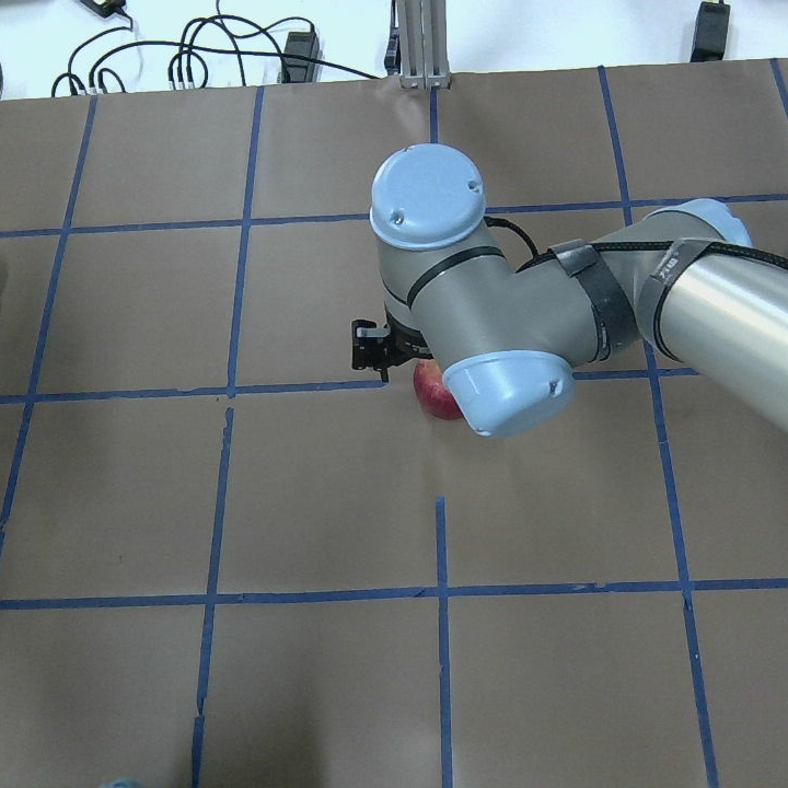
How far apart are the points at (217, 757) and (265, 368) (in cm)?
41.6
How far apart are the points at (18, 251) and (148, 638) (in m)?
0.544
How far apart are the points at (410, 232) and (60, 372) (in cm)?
60.2
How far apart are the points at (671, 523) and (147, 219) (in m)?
0.748
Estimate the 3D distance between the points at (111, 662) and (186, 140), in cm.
67.9
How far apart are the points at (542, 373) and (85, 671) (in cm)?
58.9
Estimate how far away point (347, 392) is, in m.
0.883
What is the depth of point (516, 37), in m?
1.210
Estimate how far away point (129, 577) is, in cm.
80.7
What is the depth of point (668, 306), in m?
0.462
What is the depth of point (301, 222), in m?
0.987
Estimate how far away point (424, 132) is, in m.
1.038
